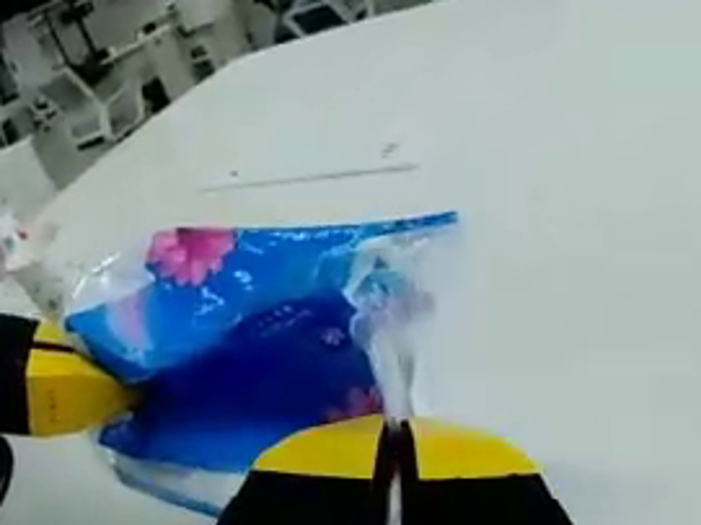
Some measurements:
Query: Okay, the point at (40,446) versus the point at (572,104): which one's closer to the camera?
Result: The point at (40,446).
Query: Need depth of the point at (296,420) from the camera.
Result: Approximately 15.6 cm.
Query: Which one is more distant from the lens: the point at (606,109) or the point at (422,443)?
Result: The point at (606,109).
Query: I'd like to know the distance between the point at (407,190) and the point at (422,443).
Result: Approximately 33.8 cm.
